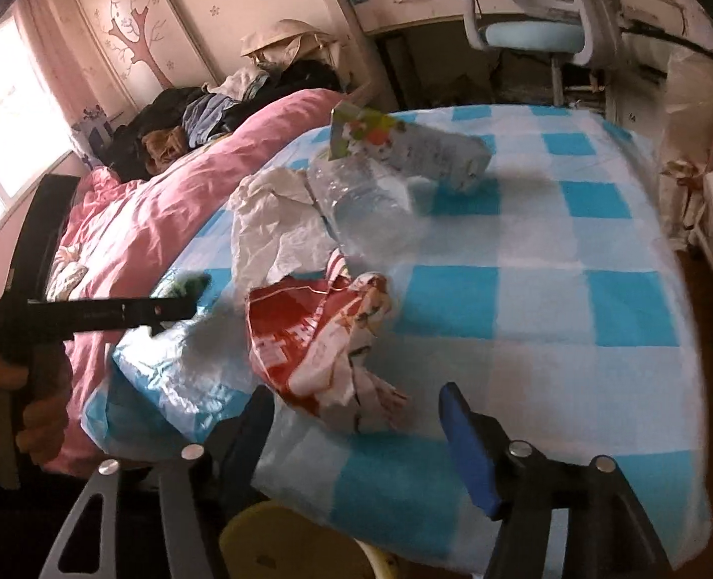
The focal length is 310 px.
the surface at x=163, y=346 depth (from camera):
9 in
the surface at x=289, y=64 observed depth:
31 in
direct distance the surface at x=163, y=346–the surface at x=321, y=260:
6 in
